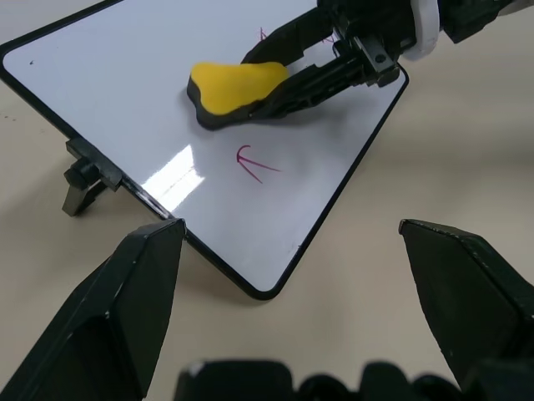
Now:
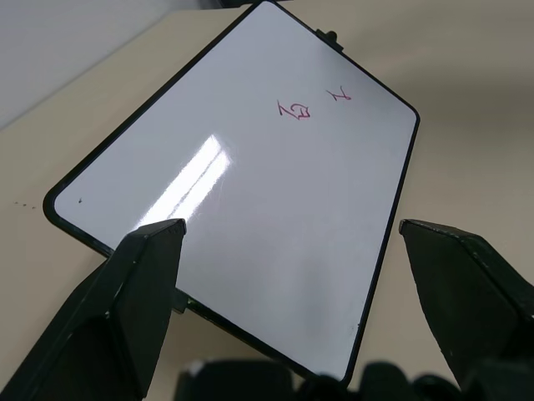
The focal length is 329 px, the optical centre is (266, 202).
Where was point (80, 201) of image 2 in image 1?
[31, 63]
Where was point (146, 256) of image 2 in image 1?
on the gripper
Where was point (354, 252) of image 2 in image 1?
[309, 179]
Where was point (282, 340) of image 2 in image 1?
[214, 236]
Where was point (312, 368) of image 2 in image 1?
[240, 270]
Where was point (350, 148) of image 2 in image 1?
hidden
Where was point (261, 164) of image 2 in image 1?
hidden
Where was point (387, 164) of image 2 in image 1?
[363, 112]
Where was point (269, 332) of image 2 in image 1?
[202, 225]
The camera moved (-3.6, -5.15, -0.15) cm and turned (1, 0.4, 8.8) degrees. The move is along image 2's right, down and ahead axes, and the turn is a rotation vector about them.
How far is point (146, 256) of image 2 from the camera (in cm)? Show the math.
Same point in image 1: it moves with the camera, so can't triangulate
Estimated depth ≈ 7.3 cm
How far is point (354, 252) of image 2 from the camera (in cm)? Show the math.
Same point in image 1: (309, 179)
Lens distortion: small
Without the rotation = (309, 179) rotated by (-1, -0.4, -8.8) degrees = (303, 179)
Shift in y = 179 - 252 = -73 px
Pixels from centre = 179 - 202 = -23 px
Depth = (focal length * move down - pixels from centre * move ahead) / shift = (329 * (-5.15) - (-23) * (-0.15)) / (-73) = (-1694.35 - 3.45) / (-73) = -1697.8 / (-73) = 23.3 cm
